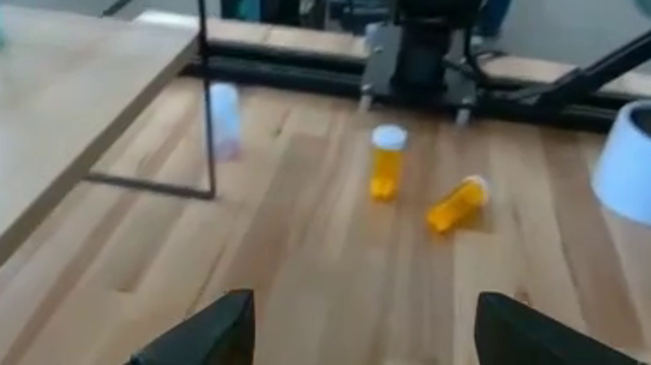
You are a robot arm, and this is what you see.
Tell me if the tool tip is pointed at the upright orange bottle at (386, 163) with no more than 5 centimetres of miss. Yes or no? No
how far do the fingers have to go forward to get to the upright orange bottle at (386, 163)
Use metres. 0.366 metres.
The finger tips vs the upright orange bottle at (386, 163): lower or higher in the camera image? Lower.
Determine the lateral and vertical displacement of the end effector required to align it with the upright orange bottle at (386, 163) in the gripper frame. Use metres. 0.040 metres right, 0.059 metres down.
